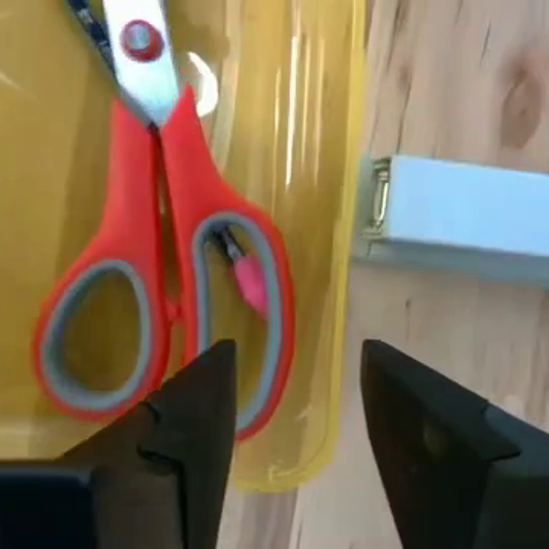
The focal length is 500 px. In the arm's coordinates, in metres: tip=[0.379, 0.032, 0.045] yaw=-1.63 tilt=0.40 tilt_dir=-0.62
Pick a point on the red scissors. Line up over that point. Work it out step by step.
Red scissors: pixel (160, 260)
Spot straight below the gripper: (277, 346)
Error right in the image ≈ -0.031 m
Error up in the image ≈ 0.024 m
Image right, in the arm's axes = (cos(yaw), sin(yaw)) = (cos(-1.63), sin(-1.63)) = (-0.059, -0.998)
Image up, in the arm's axes = (-sin(yaw), cos(yaw)) = (0.998, -0.059)
Move = error right × image right + error up × image up = -0.031 × (-0.059, -0.998) + 0.024 × (0.998, -0.059) = (0.026, 0.030) m
New position = tip + move = (0.379, 0.032) + (0.026, 0.030) = (0.405, 0.062) m
Length of the move = √(0.026² + 0.030²) = 0.040 m
Lined up before the move (within 0.02 m)? 0.040 ≥ 0.02, so no
